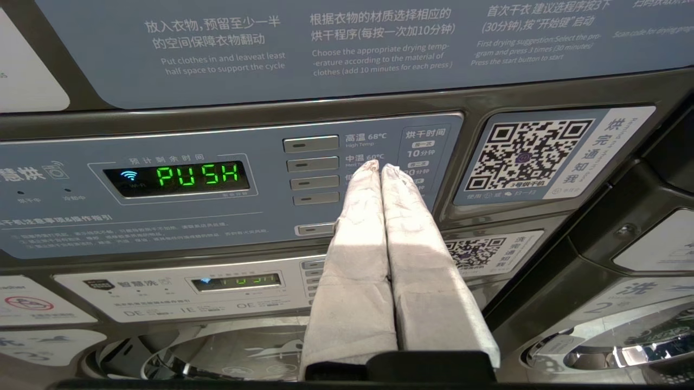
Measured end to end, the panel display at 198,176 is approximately 7.0 centimeters.
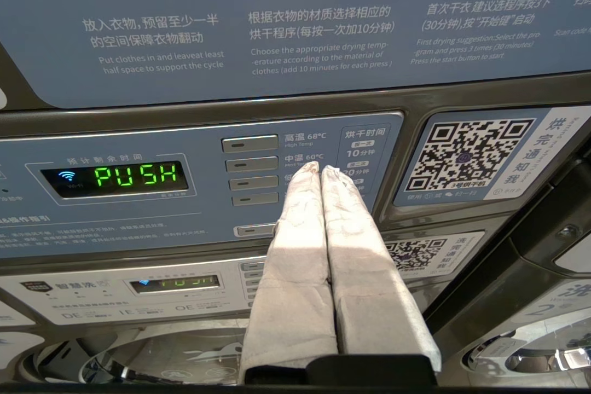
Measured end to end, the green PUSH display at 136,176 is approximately 7.0 centimeters.
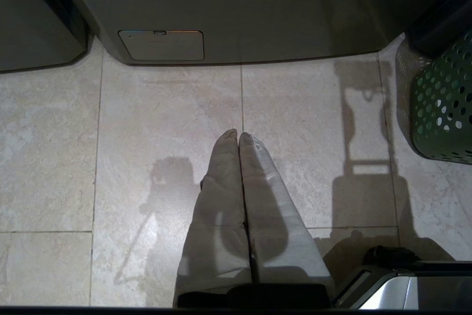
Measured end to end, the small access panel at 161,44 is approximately 15.9 centimeters.
